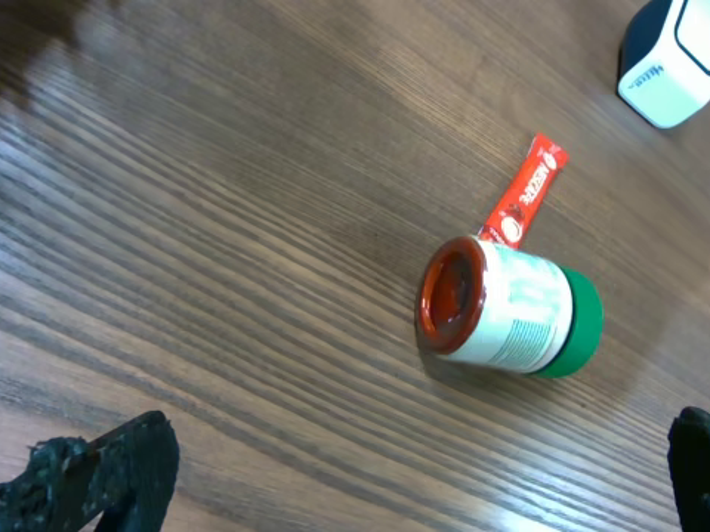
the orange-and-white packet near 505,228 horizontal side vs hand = right
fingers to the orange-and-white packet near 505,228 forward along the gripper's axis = 23.1 centimetres
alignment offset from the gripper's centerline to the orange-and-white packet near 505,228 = right 5.3 centimetres / down 4.7 centimetres
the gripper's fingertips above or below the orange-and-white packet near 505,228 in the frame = below
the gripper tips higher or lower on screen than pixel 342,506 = higher
